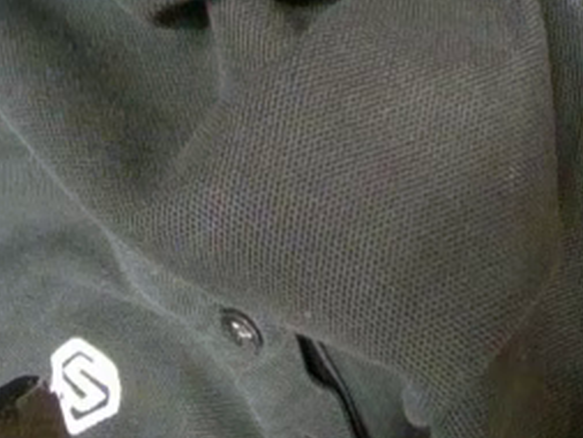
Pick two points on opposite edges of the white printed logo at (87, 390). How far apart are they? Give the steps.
Actual size ≈ 2.2 cm
Edges: (69, 342), (100, 421)
Size in pixels = √((100 - 69)² + (421 - 342)²) = 85 px
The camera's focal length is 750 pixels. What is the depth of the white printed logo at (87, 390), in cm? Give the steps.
Depth = focal length × actual size / size in pixels = 750 × 2.2 / 85 = 19.4 cm
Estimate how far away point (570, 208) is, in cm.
15.3
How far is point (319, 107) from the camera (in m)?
0.143
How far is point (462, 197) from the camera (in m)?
0.141
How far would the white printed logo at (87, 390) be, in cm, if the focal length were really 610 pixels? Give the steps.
Depth = focal length × actual size / size in pixels = 610 × 2.2 / 85 = 15.8 cm
